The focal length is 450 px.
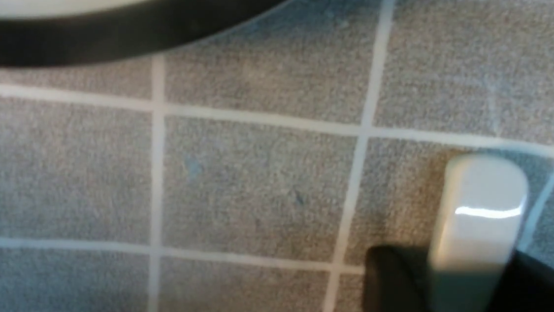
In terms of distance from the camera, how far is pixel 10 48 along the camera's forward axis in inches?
2.75

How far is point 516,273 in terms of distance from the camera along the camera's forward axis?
96mm

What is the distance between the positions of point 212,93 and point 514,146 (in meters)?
0.067

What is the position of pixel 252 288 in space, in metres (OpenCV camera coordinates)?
(-0.006, 0.034, 0.113)

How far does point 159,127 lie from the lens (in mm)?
97

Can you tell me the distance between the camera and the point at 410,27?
90 millimetres

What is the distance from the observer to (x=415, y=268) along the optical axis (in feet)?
0.364

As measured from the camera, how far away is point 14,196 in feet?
0.335

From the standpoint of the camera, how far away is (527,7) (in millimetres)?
89

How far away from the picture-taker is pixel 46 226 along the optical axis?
4.14 inches

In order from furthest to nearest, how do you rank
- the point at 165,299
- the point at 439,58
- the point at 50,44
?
the point at 165,299 → the point at 439,58 → the point at 50,44

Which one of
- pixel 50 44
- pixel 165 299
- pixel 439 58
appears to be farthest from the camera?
pixel 165 299

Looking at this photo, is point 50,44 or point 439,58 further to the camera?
point 439,58

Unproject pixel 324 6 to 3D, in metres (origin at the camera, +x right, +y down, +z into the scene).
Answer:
(0.009, -0.029, 0.089)

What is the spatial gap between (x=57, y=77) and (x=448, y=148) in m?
0.085

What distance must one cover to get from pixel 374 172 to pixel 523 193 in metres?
0.030

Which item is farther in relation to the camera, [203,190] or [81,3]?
[203,190]

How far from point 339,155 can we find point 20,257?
0.080m

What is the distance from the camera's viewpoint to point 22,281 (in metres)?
0.110

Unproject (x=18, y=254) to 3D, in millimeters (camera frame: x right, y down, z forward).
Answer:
(-62, 24, 108)

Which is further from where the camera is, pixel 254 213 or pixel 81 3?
pixel 254 213

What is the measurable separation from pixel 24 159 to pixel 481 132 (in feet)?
0.330

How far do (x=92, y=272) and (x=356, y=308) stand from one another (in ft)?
0.220
